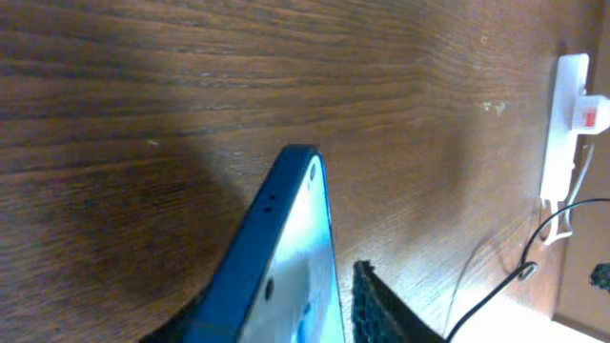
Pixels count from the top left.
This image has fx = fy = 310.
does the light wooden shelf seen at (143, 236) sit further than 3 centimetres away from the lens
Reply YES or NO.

I can't tell, because I don't see any light wooden shelf.

Say the depth of the point at (306, 178). Tell me briefly.

Approximately 8 centimetres.

Does the photo show a phone? Reply YES or NO.

YES.

Kindly provide the distance between the point at (137, 54) and the point at (524, 292). Tell me briefly.

My estimate is 60 centimetres.

Depth of the red switch from the viewer? Tell me briefly.

40 centimetres from the camera.

